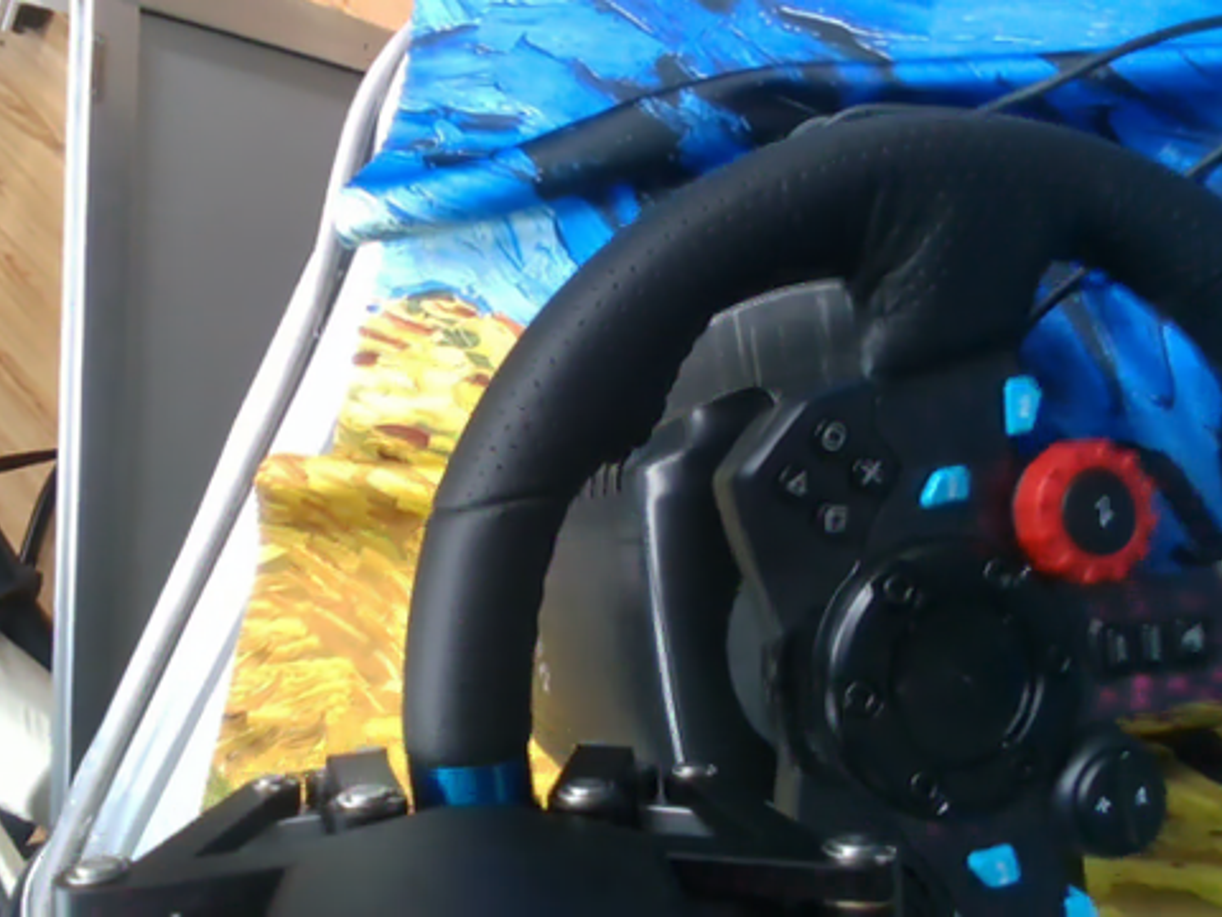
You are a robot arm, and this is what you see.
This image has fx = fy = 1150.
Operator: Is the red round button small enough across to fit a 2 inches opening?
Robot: Yes
